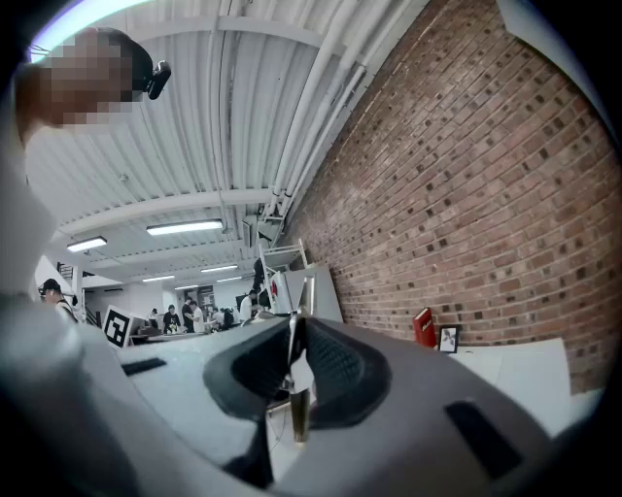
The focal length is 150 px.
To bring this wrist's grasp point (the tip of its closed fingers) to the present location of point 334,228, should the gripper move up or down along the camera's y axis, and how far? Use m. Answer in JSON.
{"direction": "up", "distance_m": 0.283}

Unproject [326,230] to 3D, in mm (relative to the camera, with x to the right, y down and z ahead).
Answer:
(254, -230, 1645)

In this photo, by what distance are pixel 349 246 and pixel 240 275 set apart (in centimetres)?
335.5

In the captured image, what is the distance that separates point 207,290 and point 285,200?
367.4 cm

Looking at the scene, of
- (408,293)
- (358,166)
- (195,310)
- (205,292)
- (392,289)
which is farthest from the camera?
(205,292)

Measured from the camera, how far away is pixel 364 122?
886 millimetres

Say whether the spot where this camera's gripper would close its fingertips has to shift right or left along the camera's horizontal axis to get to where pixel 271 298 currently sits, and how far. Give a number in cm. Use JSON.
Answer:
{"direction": "left", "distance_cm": 37.5}

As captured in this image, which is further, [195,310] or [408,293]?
[195,310]

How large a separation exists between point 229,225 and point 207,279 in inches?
71.05

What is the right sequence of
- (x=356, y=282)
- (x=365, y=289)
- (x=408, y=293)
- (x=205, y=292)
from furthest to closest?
(x=205, y=292) > (x=356, y=282) > (x=365, y=289) > (x=408, y=293)

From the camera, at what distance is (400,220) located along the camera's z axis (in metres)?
0.825

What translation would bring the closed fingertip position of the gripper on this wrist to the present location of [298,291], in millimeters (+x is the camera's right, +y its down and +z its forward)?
(-38, 336, 1258)

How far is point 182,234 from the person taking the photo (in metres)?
2.661

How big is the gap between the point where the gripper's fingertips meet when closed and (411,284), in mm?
993

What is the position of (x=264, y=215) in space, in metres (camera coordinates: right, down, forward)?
(-0.676, -0.626, 2.482)

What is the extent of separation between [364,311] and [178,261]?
427.6 cm

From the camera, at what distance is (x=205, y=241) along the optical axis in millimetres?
3176

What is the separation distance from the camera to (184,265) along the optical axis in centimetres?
331.9

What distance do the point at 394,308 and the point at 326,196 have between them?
4.119 feet

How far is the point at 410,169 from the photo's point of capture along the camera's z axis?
693 millimetres

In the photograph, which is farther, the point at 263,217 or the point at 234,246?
the point at 234,246

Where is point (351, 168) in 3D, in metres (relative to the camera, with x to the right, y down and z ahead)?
(0.411, -0.711, 1.137)

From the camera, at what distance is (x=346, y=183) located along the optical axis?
4.026ft

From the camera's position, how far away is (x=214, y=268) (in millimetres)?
3418

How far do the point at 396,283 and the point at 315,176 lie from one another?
1467 mm

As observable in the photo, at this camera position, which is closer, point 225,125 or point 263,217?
point 225,125

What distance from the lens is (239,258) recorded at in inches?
144.01
